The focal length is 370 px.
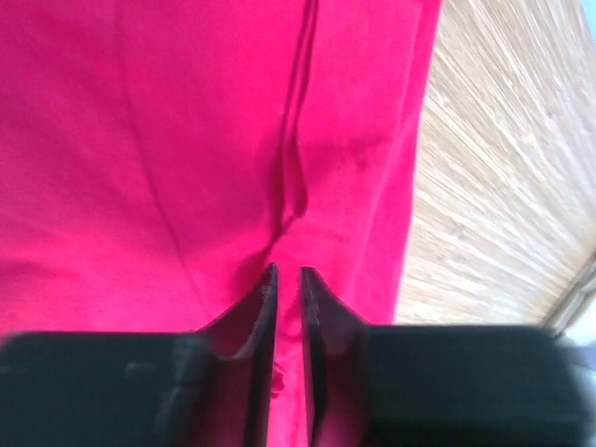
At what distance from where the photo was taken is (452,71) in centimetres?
20.3

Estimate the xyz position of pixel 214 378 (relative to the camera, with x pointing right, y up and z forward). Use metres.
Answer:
(-0.010, -0.018, 0.043)

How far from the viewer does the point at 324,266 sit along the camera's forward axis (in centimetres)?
20.3

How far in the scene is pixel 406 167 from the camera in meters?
0.207

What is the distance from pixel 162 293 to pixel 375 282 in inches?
5.26

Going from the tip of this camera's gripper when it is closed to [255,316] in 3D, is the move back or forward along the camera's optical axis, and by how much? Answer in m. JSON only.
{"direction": "back", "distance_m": 0.059}

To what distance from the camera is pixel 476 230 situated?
0.990 ft

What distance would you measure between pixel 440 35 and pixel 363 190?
3.49 inches

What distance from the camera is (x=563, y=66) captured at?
0.255 meters

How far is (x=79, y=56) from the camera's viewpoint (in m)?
0.110

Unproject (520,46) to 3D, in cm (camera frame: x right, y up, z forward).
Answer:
(13.6, 11.0, 22.1)

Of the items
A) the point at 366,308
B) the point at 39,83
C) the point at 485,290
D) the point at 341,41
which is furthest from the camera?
the point at 485,290

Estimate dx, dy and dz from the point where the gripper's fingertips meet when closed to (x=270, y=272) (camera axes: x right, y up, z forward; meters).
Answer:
(-0.007, 0.001, -0.018)

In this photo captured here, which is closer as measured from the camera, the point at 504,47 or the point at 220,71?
the point at 220,71

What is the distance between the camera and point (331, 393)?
0.054 meters

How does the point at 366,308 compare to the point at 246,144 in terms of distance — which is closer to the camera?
the point at 246,144

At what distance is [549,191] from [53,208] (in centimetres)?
38.5

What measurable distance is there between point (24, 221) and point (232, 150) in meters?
0.076

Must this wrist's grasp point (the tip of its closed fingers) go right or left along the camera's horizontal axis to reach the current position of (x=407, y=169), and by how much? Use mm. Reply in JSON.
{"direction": "right", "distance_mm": 65}

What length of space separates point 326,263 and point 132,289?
9.8cm

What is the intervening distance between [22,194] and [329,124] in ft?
0.390

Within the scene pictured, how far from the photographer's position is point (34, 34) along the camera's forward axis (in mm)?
102

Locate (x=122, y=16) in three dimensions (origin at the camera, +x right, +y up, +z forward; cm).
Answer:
(-5.4, 6.4, 11.0)

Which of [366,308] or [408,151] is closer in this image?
[408,151]

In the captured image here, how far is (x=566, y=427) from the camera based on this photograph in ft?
0.096

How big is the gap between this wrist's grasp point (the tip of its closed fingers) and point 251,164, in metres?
0.048

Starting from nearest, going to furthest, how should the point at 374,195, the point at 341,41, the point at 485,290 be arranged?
the point at 341,41 < the point at 374,195 < the point at 485,290
